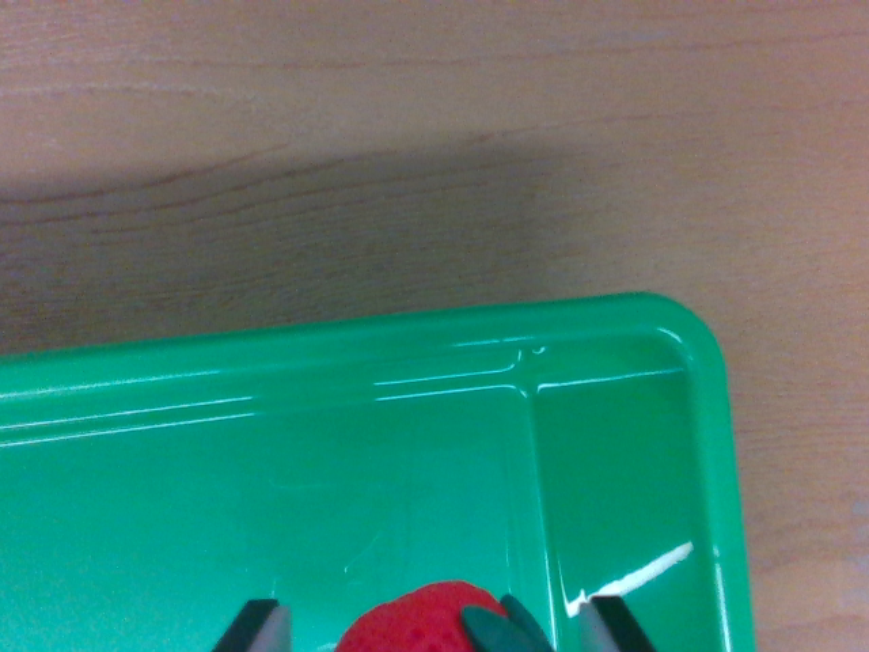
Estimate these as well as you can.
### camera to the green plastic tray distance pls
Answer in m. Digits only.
0.345

